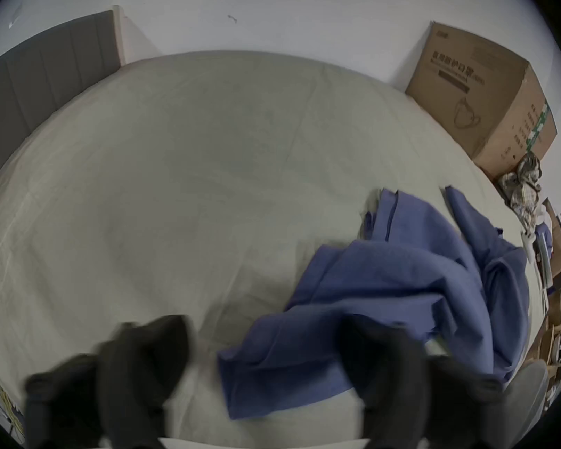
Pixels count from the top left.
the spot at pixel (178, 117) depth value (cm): 23.5
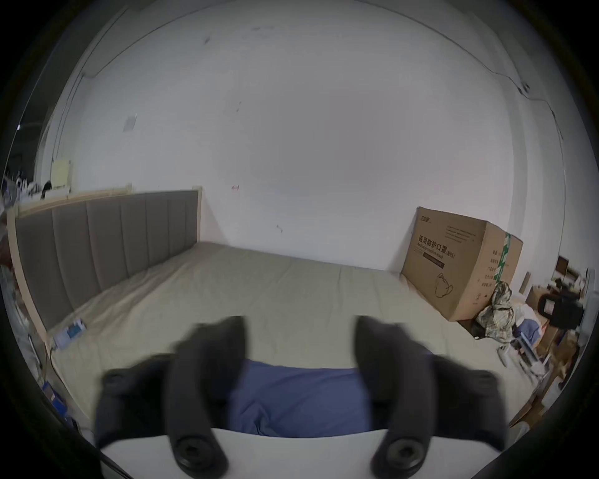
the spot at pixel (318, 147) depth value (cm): 100.8
